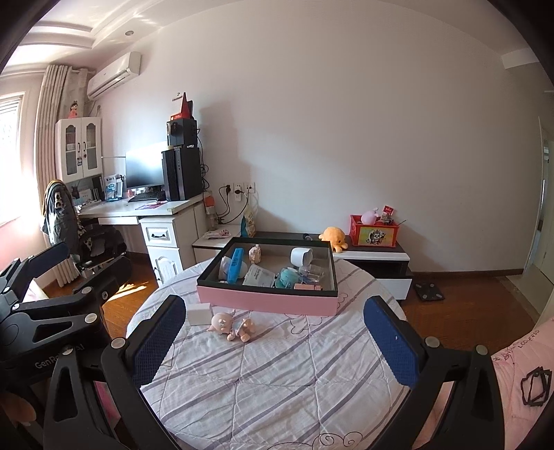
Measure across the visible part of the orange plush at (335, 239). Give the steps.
Real size ≈ 18.4 cm
Edges: (325, 229), (345, 249)
Apparent size = √((345 - 325)² + (249 - 229)²) = 28 px
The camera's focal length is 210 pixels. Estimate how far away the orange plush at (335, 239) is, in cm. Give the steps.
Depth = focal length × real size / apparent size = 210 × 18.4 / 28 = 138.0 cm
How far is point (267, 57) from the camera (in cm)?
121.9
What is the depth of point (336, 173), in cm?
146.9
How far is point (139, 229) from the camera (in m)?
1.997
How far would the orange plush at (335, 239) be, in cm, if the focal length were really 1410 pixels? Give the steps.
Depth = focal length × real size / apparent size = 1410 × 18.4 / 28 = 926.6 cm
